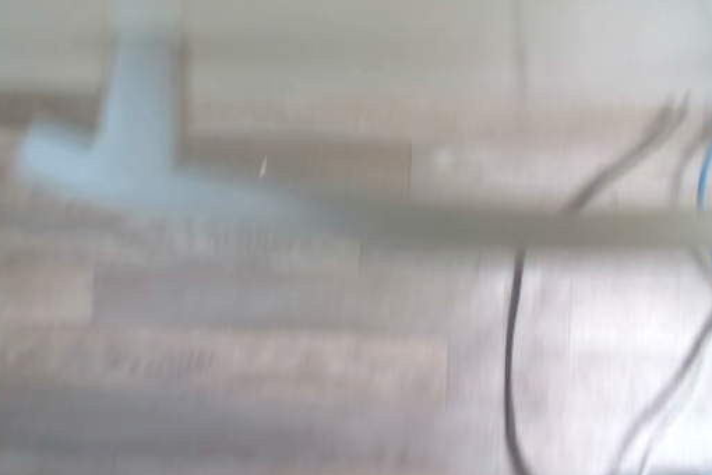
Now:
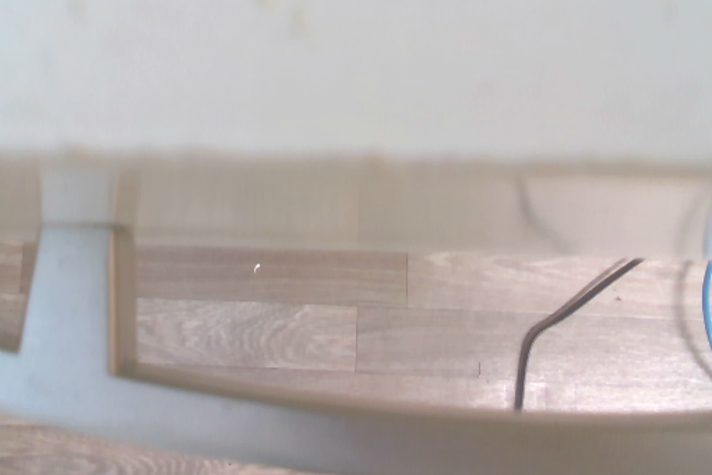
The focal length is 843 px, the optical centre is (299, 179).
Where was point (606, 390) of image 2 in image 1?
[600, 288]
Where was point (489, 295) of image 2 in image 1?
[489, 198]
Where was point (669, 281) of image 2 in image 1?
[666, 184]
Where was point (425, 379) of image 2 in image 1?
[425, 279]
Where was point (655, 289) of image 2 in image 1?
[652, 192]
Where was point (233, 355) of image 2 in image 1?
[241, 257]
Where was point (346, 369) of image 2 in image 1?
[350, 270]
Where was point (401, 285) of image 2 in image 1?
[403, 189]
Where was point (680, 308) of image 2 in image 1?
[676, 210]
